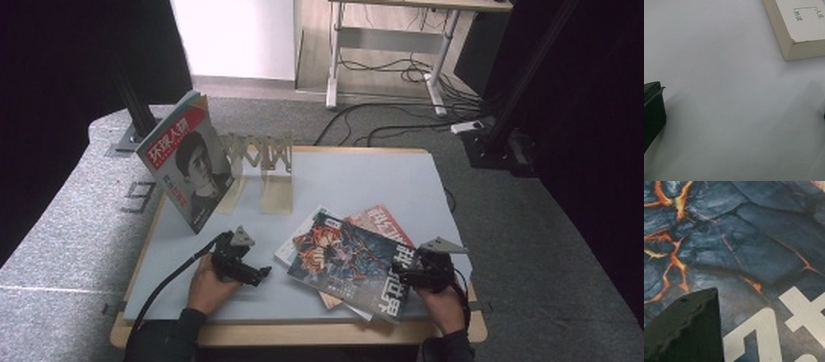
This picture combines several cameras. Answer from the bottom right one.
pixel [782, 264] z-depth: 5in
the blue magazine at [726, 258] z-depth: 5in
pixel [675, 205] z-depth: 6in
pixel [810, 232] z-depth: 5in
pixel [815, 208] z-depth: 5in
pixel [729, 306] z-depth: 4in
